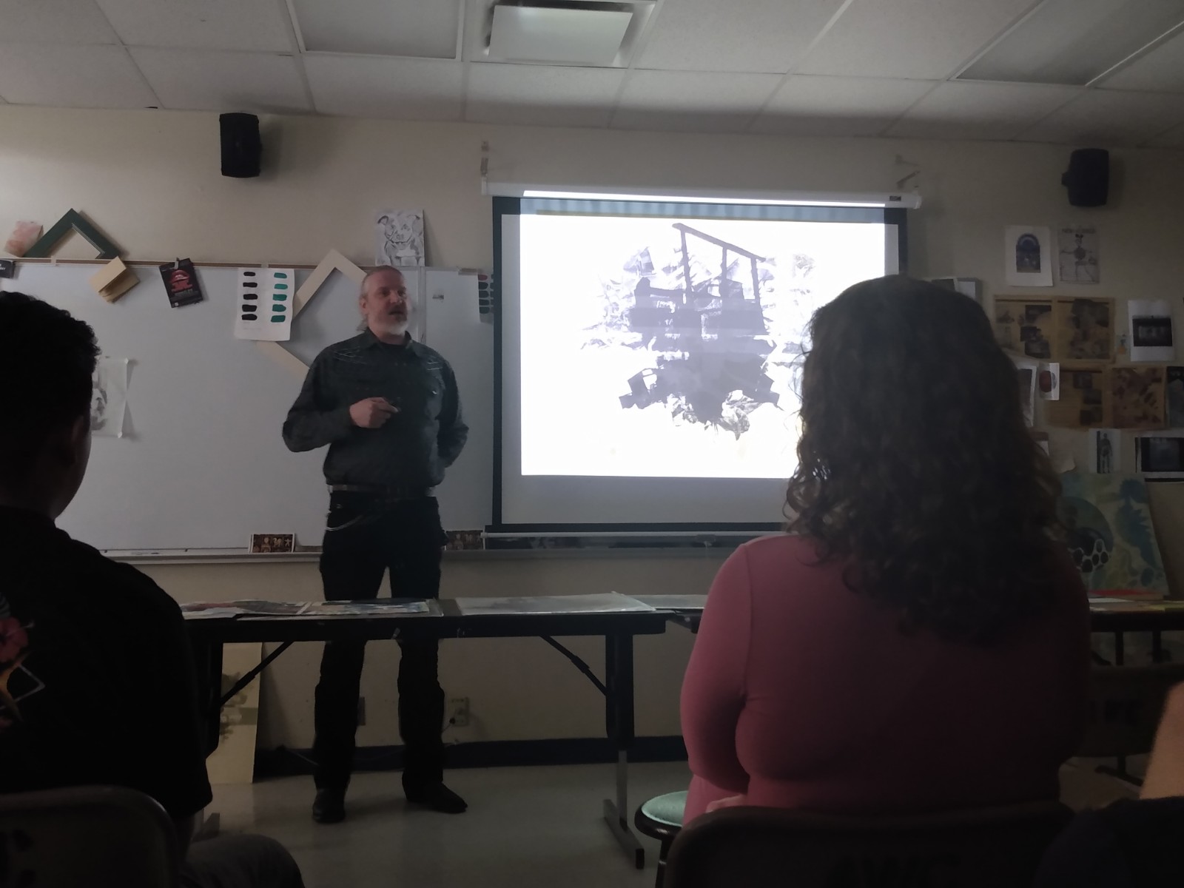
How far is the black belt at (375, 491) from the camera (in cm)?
284.6
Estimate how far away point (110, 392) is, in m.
3.25
